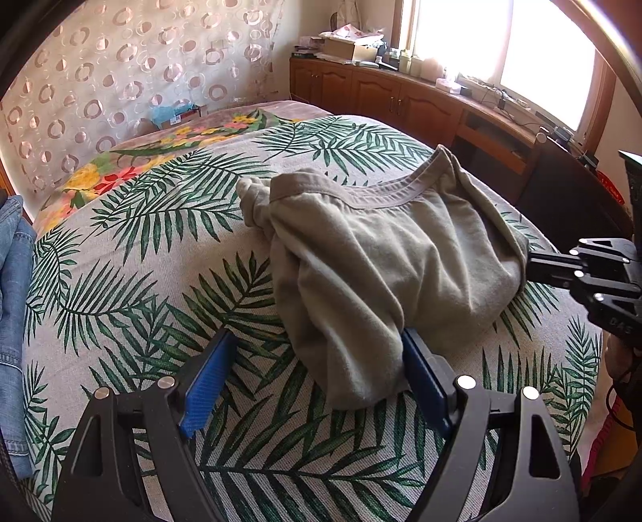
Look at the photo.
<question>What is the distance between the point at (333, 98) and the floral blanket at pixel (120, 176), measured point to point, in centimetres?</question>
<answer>145.7 centimetres</answer>
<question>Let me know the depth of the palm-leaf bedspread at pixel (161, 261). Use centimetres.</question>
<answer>15.4 centimetres</answer>
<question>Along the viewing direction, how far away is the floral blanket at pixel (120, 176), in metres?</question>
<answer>0.678 metres</answer>
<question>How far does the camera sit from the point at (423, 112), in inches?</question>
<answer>40.9 inches</answer>
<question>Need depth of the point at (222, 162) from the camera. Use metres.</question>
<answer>0.237 metres</answer>
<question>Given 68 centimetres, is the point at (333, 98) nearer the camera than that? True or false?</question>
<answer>false</answer>
